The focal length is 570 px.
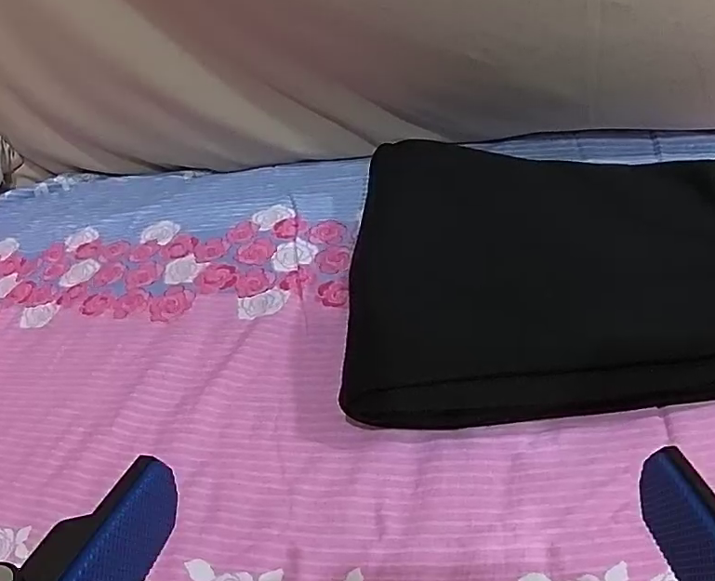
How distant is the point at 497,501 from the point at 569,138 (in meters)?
0.34

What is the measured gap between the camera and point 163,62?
0.43m

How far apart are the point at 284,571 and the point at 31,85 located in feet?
1.61

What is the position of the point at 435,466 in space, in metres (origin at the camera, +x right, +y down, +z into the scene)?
(0.034, 0.079, 0.249)

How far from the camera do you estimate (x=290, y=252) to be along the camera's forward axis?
1.334 feet

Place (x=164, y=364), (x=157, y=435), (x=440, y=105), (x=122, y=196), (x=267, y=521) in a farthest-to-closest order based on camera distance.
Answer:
(x=122, y=196)
(x=440, y=105)
(x=164, y=364)
(x=157, y=435)
(x=267, y=521)

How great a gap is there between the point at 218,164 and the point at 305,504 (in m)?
0.36

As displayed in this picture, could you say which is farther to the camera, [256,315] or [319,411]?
[256,315]

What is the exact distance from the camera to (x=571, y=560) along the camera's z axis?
200mm

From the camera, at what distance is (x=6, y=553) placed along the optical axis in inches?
9.06

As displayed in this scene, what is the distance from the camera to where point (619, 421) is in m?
0.25

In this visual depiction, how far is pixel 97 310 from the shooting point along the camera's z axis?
38.7 cm

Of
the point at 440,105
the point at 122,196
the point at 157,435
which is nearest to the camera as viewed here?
the point at 157,435

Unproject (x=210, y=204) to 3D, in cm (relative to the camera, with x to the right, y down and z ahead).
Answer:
(-12.8, -7.4, 48.3)

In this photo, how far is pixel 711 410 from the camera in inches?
9.50

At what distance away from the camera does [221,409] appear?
0.969 feet

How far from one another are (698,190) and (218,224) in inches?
14.11

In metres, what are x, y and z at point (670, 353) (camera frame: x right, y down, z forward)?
(0.138, 0.028, 0.226)

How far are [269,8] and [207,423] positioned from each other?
27.6cm

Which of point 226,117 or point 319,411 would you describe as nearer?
point 319,411

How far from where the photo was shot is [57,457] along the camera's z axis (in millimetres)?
280

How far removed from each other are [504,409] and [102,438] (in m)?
0.21

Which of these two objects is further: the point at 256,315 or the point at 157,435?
the point at 256,315
